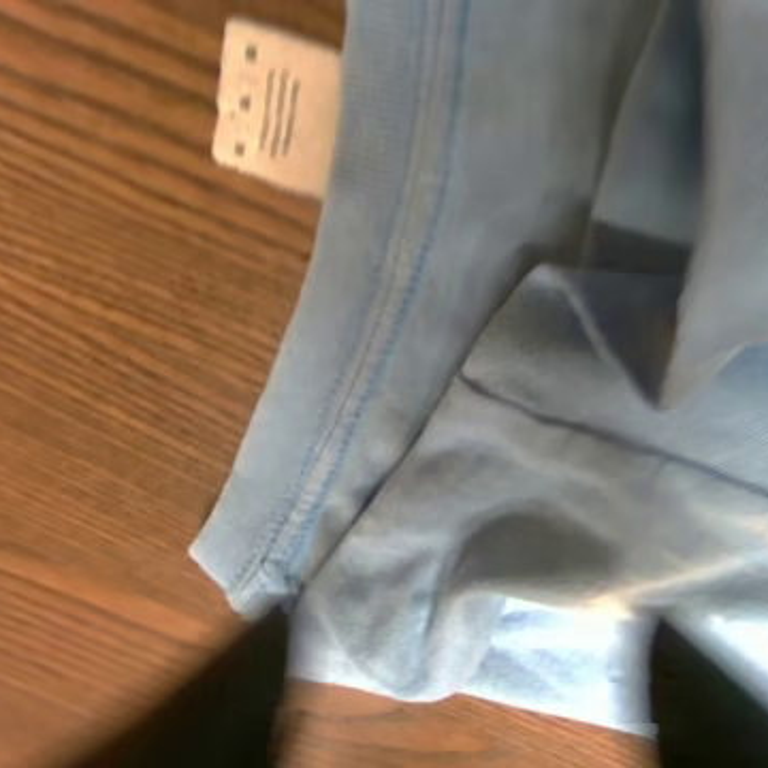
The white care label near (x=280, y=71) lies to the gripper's left.
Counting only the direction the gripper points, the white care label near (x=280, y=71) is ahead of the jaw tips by six centimetres.
